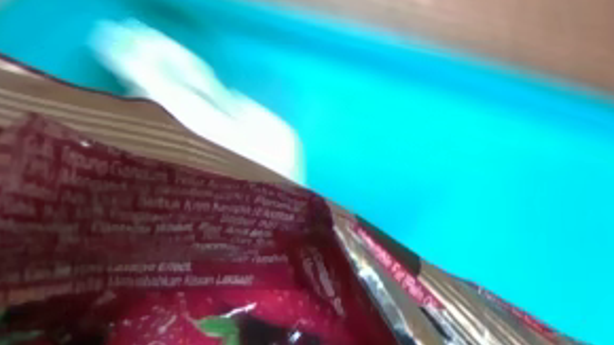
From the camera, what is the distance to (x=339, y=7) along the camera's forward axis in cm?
24.4

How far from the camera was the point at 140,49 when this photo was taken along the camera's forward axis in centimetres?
21.1

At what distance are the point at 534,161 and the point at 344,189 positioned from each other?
77 millimetres

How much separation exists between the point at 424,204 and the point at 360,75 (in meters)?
0.053

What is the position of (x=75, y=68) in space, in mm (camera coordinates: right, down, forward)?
(-70, -32, 232)

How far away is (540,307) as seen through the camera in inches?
10.54

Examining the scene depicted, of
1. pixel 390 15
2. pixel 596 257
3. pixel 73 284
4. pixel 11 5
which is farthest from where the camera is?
pixel 596 257

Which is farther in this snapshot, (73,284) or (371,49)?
(371,49)

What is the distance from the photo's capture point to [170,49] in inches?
8.58

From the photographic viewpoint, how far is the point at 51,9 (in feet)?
0.749

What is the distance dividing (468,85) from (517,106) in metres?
0.022

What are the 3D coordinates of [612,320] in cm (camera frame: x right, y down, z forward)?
(12.9, 6.4, 27.5)

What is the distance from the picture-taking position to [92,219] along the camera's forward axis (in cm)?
9.5

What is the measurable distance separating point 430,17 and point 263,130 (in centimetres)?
7.7

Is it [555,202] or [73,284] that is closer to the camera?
[73,284]

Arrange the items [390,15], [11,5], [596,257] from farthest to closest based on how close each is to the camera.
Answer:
[596,257]
[390,15]
[11,5]

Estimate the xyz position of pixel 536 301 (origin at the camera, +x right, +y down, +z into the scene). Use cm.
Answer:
(9.3, 5.3, 26.8)

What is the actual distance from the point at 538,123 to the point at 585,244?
0.181 feet

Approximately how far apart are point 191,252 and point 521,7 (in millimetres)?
203

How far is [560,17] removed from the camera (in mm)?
260

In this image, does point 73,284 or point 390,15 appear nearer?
point 73,284

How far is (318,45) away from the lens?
241mm

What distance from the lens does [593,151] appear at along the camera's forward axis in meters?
0.265
